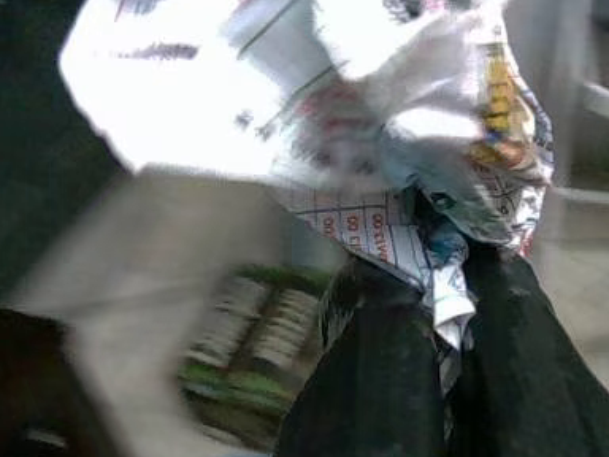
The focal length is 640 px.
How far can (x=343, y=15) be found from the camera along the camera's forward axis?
0.066m

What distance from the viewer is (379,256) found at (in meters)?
0.074

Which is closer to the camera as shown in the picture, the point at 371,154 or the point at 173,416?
the point at 371,154

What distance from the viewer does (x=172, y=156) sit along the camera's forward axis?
7.0 centimetres

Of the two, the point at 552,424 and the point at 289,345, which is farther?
the point at 289,345

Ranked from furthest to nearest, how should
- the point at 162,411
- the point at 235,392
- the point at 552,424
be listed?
the point at 162,411, the point at 235,392, the point at 552,424

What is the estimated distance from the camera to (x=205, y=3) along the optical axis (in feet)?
0.250

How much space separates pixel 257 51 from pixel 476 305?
0.123 feet

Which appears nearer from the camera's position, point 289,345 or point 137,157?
point 137,157

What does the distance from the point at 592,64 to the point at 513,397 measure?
101.7cm

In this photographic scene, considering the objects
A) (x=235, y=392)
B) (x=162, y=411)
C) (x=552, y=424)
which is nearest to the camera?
(x=552, y=424)

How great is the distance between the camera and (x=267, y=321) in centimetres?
93.3

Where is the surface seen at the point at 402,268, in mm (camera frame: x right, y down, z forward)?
(11, 5, 74)

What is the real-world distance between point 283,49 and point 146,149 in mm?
18

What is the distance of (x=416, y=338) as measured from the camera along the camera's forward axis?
0.066m

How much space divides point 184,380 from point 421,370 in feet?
2.857

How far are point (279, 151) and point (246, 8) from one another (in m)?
0.016

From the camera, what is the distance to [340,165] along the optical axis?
72 mm

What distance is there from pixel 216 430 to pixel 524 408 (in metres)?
0.940

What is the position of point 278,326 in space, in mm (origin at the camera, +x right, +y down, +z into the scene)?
(-36, 139, 921)

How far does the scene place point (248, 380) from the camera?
0.868 metres

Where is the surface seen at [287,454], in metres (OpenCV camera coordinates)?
(-0.001, 0.021, 0.061)

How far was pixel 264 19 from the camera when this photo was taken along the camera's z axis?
0.072 metres
